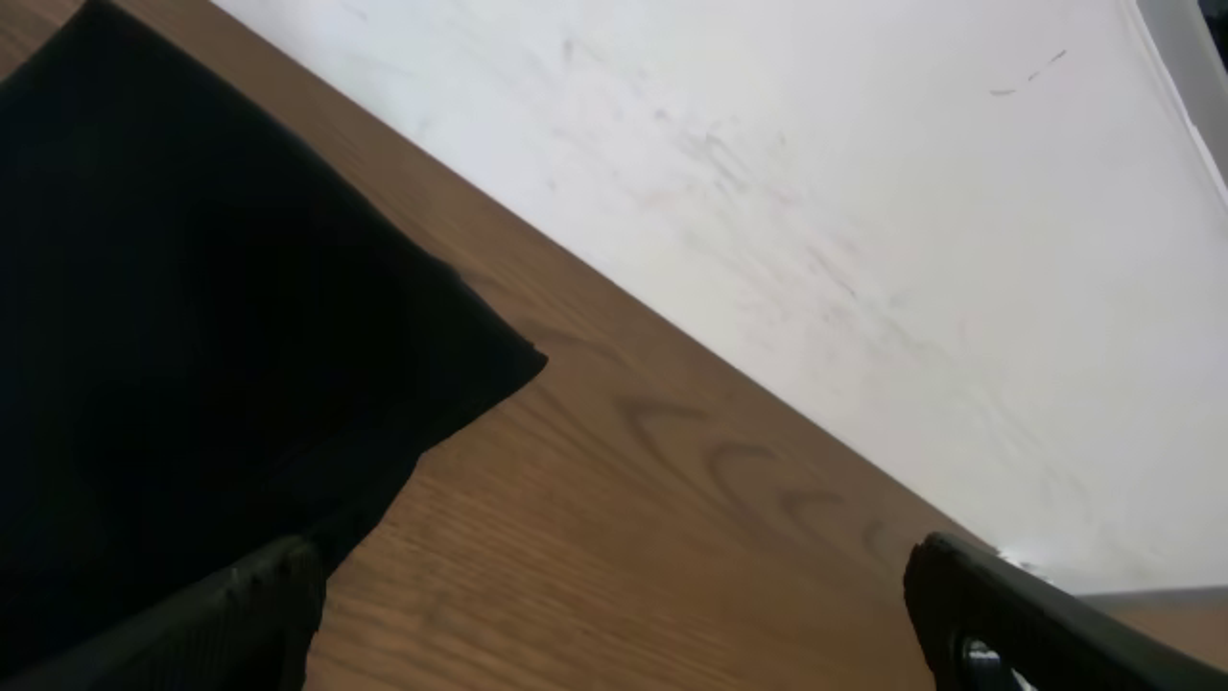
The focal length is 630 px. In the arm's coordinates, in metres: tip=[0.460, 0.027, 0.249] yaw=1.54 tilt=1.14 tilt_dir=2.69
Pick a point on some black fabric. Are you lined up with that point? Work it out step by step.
Black fabric: pixel (250, 352)
Going straight down, the gripper lands at: (209, 644)
Gap right in the picture ≈ -0.032 m (measured parallel to the ground, though from here the point appears right of the landing spot)
Gap up in the picture ≈ 0.099 m
Picture right, in the arm's axes = (cos(yaw), sin(yaw)) = (cos(1.54), sin(1.54)) = (0.031, 1.000)
Picture up, in the arm's axes = (-sin(yaw), cos(yaw)) = (-1.000, 0.031)
Move = gap right × picture right + gap up × picture up = -0.032 × (0.031, 1.000) + 0.099 × (-1.000, 0.031) = (-0.100, -0.029) m
Target = tip + move = (0.460, 0.027) + (-0.100, -0.029) = (0.360, -0.002) m
Length of the move = √((-0.100)² + (-0.029)²) = 0.104 m
Lined up (within 0.02 m)? 0.104 ≥ 0.02, so no
